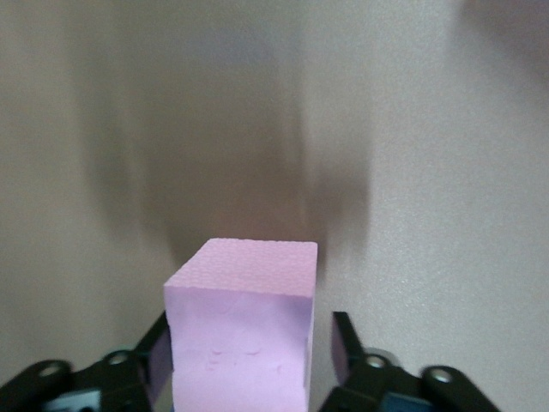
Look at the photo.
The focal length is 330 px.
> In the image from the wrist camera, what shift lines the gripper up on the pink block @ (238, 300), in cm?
Lining up the fingers on the pink block @ (238, 300) means moving them 0.4 cm to the left and 3.1 cm up.
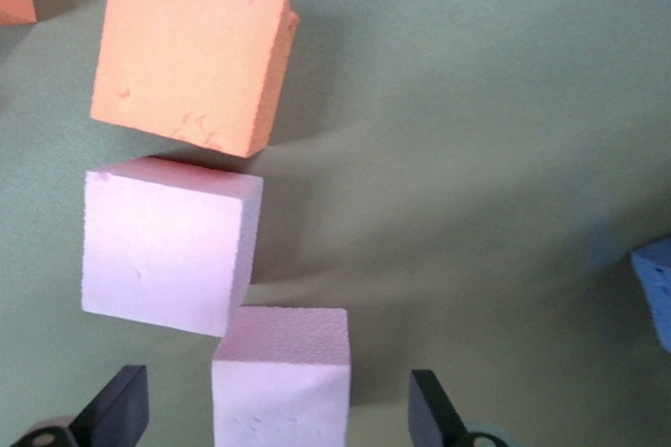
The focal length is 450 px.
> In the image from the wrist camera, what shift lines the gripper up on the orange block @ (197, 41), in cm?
Lining up the fingers on the orange block @ (197, 41) means moving them 2.9 cm to the left and 12.7 cm up.
